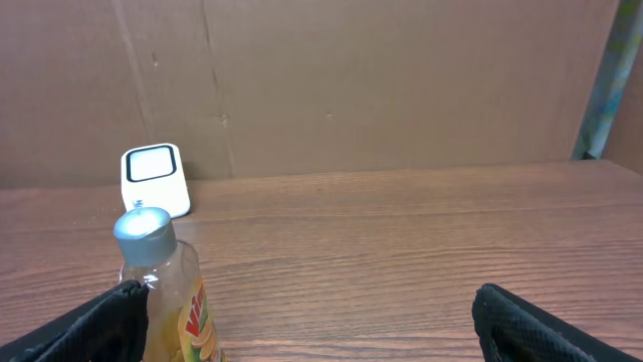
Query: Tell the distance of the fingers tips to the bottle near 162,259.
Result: Approximately 5.2 in
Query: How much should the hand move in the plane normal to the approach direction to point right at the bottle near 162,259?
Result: 3.6 in to the left, 2.0 in down
